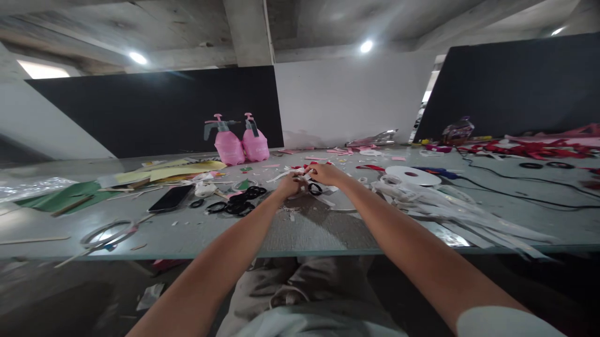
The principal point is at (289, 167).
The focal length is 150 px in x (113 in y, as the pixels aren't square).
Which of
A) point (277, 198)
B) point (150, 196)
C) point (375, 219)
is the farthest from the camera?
point (150, 196)

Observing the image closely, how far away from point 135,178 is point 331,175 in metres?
0.837

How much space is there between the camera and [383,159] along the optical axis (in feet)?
2.349

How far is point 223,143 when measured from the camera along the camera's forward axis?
689 mm

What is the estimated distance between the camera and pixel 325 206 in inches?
15.38

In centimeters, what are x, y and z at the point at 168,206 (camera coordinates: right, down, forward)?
(-35.3, 15.2, 43.2)

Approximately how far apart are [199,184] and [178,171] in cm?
26.5

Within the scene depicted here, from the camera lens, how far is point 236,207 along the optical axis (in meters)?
0.400

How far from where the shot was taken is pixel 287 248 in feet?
0.919

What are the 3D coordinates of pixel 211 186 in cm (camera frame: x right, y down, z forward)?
(-26.2, 8.8, 49.5)

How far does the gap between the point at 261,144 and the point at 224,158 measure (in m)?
0.202

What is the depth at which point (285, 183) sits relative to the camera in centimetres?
41.0

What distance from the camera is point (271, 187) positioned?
51.0 centimetres

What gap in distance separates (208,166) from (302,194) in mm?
568

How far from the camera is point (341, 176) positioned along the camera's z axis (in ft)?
1.191

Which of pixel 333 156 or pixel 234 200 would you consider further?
pixel 333 156

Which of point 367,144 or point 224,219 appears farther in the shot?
point 367,144

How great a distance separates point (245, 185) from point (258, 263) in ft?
1.019

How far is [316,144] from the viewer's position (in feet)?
3.181

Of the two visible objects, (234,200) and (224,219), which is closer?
(224,219)

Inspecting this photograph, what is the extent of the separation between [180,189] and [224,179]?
0.151 m

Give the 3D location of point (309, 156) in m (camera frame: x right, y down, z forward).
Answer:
(0.112, -0.079, 0.825)

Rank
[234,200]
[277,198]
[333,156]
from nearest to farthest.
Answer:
[277,198] → [234,200] → [333,156]
